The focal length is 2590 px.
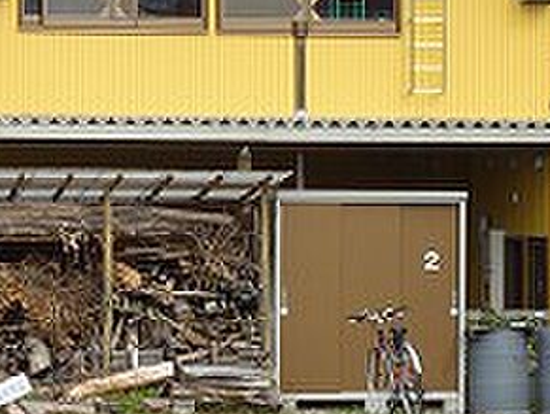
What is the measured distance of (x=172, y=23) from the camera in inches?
1287

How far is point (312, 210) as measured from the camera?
28.6 metres

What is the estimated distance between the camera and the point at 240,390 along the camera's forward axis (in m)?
28.0

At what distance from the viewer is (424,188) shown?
34.5 m

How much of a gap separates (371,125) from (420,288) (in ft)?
8.27

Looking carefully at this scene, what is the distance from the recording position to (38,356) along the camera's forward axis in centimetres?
2802

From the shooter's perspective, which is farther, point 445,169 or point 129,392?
point 445,169

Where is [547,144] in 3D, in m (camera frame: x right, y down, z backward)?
(3.30, -0.76, -31.41)

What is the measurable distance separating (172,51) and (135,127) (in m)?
2.84

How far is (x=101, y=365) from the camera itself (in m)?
28.1

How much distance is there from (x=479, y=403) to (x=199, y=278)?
3.40 m

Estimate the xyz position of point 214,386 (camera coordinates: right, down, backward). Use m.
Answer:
(-0.65, 1.94, -27.90)

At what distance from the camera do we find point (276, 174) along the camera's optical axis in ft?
92.4

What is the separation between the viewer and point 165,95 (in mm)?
32621

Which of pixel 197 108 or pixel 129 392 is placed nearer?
pixel 129 392

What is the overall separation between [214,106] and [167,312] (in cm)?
474

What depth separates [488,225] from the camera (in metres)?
33.8

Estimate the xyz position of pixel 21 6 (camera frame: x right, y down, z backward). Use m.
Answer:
(-3.17, -2.51, -32.35)

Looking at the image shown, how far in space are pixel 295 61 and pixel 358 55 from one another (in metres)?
0.85

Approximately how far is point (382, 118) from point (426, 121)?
1.83 m
